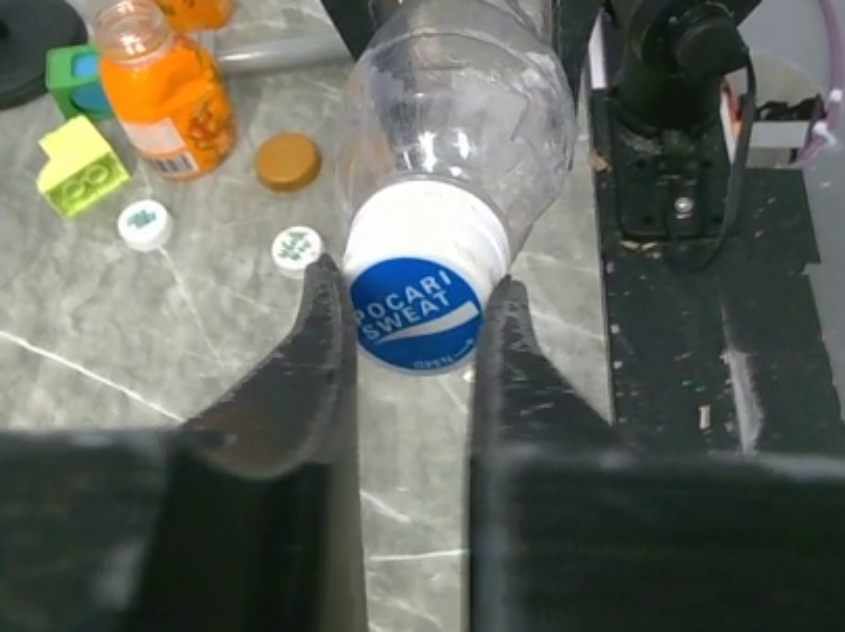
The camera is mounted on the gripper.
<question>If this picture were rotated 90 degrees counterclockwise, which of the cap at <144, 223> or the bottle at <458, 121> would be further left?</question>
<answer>the bottle</answer>
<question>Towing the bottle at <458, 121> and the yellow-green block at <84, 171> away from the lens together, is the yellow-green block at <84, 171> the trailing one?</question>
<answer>no</answer>
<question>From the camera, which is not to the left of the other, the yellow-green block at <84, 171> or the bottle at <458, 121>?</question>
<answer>the bottle</answer>
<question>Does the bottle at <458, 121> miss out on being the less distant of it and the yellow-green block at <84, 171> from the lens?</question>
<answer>no</answer>
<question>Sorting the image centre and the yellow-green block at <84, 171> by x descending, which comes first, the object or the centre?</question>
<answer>the centre</answer>
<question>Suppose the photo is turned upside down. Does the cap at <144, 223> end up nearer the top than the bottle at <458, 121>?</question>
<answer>yes</answer>
